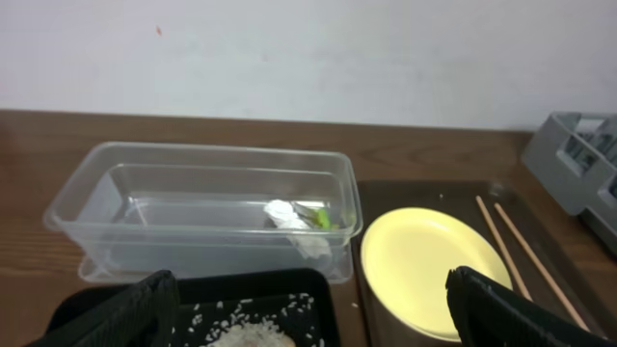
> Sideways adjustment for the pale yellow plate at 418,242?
148 millimetres right or so.
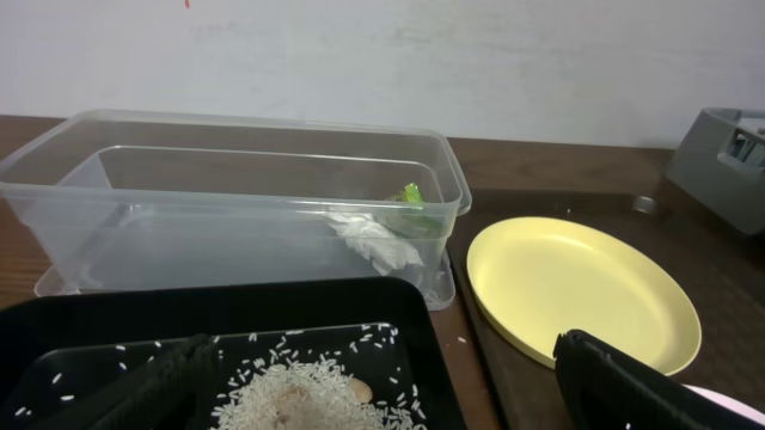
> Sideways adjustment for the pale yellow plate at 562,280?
161 millimetres right or so.
